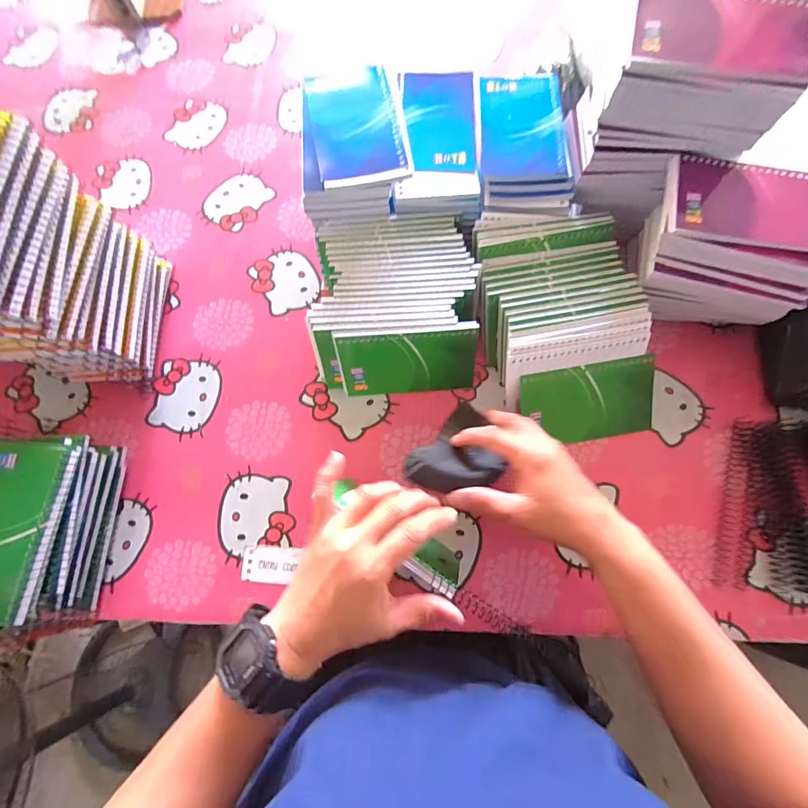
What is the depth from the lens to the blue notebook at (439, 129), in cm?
40.0
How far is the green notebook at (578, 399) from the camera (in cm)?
38.5
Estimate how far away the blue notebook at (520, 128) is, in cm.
39.3
